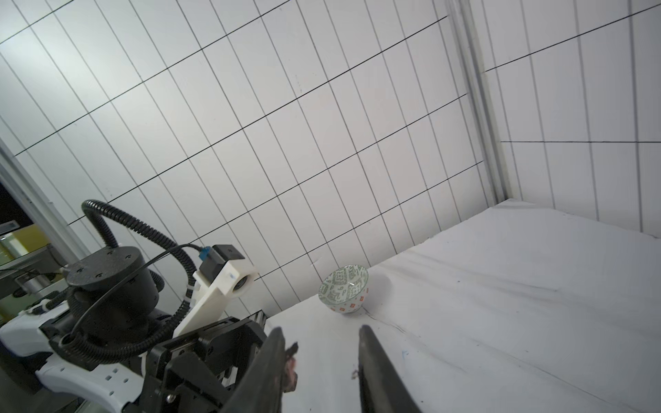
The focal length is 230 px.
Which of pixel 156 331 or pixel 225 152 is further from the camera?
pixel 225 152

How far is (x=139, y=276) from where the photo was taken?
23.7 centimetres

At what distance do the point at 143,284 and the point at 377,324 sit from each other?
0.379m

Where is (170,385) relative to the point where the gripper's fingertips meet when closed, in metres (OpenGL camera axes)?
(-0.118, -0.080, -0.085)

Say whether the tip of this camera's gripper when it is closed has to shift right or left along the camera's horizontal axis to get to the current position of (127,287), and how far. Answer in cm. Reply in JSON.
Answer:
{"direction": "left", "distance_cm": 18.9}

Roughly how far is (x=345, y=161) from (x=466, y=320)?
1.258 ft

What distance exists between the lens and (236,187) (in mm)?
568

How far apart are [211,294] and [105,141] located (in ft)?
1.724

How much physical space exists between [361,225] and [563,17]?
0.492 m

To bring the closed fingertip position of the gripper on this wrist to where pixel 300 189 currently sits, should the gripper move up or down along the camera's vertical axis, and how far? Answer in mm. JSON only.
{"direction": "up", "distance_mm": 89}

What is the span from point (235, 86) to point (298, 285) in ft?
1.611

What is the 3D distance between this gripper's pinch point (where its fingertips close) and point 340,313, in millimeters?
455

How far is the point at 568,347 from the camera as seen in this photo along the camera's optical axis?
279 millimetres

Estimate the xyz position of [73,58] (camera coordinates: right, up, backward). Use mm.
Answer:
(-511, 286, -477)

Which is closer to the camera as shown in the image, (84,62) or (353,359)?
(353,359)

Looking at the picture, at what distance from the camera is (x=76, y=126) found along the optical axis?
0.506m

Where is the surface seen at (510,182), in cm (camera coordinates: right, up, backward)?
(47.9, 5.5, -58.4)

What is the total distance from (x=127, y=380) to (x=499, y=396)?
1.524 ft

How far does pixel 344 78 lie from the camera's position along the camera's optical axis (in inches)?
20.73

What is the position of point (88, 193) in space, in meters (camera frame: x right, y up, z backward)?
(-0.545, 0.029, -0.543)

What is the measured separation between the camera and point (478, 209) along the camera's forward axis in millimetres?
637

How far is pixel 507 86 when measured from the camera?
19.17 inches

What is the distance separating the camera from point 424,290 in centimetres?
45.5

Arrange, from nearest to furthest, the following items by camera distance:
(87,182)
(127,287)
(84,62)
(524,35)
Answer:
(127,287), (524,35), (84,62), (87,182)

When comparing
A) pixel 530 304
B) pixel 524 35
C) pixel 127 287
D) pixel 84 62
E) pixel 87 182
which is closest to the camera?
pixel 127 287

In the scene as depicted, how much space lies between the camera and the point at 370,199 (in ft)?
1.989

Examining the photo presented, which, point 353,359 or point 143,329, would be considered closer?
point 143,329
